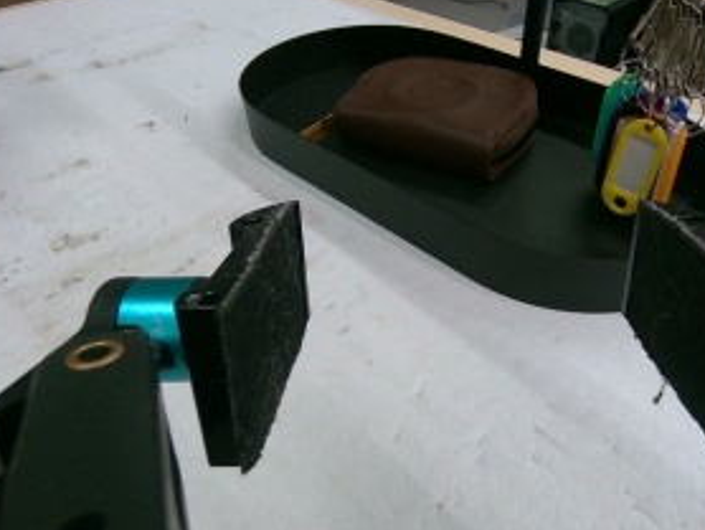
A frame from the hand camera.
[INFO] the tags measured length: 1.8 inches
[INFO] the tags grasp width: 0.9 inches
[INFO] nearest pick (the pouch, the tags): the tags
